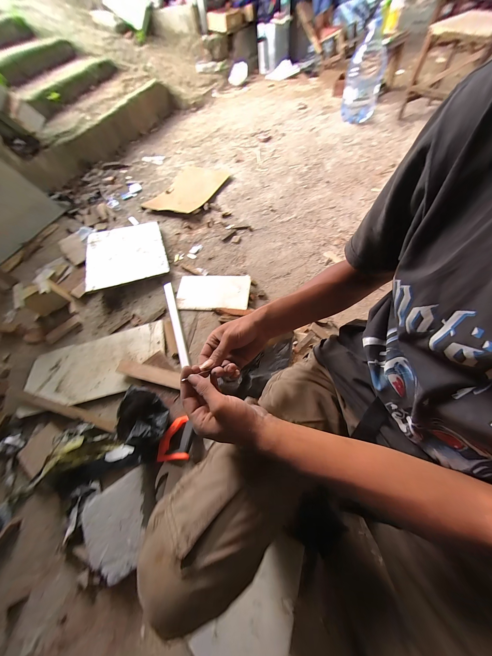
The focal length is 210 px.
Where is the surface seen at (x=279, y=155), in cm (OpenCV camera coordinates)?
(25.2, -129.4, 159.7)

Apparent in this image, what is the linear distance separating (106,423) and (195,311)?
1.712ft

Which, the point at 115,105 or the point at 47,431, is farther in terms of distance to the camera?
the point at 115,105

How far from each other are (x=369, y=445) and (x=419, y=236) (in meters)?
0.245

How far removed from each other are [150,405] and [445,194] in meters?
0.771

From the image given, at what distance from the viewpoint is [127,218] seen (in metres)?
1.373

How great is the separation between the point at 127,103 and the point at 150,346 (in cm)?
228.7

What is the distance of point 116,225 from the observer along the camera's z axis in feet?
4.453

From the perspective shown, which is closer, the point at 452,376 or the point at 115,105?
the point at 452,376

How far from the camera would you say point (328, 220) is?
4.002ft

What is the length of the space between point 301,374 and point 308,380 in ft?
0.062

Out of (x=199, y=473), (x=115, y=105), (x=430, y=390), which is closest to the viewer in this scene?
(x=430, y=390)

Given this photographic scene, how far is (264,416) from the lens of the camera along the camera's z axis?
28.0cm

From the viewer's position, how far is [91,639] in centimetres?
52.6

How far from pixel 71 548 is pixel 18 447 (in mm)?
383

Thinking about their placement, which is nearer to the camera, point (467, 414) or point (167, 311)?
point (467, 414)

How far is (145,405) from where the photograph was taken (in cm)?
67.0

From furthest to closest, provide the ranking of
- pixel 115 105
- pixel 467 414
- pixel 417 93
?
pixel 115 105
pixel 417 93
pixel 467 414

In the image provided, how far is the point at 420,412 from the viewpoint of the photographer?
10.34 inches

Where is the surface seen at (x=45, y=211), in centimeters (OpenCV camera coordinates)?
(-126.4, -73.3, 134.2)

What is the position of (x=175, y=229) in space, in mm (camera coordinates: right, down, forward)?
(-425, -592, 1286)

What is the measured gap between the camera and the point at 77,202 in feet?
4.771

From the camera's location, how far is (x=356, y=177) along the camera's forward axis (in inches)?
53.89
